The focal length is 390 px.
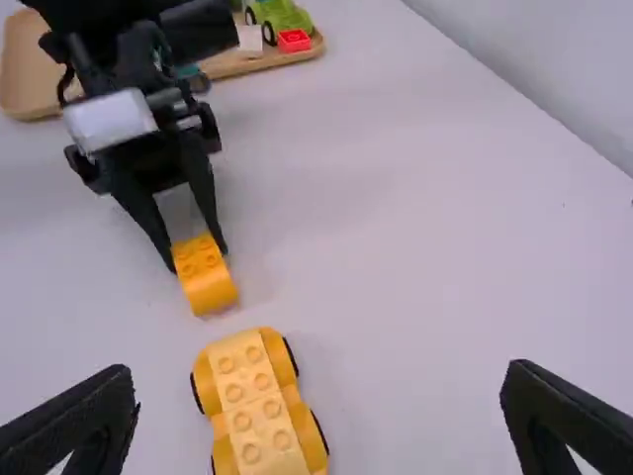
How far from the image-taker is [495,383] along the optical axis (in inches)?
9.79

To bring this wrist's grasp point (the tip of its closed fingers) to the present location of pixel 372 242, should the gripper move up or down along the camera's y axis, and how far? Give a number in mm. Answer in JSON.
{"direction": "up", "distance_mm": 34}

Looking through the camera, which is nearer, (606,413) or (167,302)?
(606,413)

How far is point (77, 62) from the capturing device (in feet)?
0.84

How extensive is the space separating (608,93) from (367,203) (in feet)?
0.90

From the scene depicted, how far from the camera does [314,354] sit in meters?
0.26

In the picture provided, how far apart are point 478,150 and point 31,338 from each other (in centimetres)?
40.9

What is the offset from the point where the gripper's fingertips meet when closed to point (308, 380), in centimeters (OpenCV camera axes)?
(-0.7, 5.4, 15.5)

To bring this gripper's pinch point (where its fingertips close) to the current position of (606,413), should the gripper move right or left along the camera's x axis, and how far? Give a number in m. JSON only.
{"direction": "right", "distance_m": 0.049}

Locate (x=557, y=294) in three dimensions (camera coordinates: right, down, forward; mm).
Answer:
(180, 39, 288)

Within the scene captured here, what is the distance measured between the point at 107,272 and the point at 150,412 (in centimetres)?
11.7

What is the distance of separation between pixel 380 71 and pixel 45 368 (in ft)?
1.46

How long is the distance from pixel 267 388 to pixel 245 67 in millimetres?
384

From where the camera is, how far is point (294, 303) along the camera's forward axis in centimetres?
28.2

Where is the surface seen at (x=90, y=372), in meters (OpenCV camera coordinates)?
(-0.149, 0.085, 0.252)

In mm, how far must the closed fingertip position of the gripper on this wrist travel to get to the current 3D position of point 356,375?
167

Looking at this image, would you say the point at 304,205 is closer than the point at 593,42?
Yes

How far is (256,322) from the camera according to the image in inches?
10.78

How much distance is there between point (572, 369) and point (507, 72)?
1.251 feet

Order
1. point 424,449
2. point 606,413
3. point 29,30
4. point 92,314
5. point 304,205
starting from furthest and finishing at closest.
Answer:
point 29,30 → point 304,205 → point 92,314 → point 424,449 → point 606,413

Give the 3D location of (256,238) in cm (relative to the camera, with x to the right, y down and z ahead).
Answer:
(-5.0, -0.3, 31.7)

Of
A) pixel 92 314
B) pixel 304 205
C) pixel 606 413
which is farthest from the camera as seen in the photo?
pixel 304 205

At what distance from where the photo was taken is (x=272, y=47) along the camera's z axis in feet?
1.63

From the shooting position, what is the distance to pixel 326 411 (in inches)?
9.38

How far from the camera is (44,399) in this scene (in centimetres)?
24.2

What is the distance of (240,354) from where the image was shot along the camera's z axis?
21.9 cm

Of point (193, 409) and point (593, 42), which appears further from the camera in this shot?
point (593, 42)
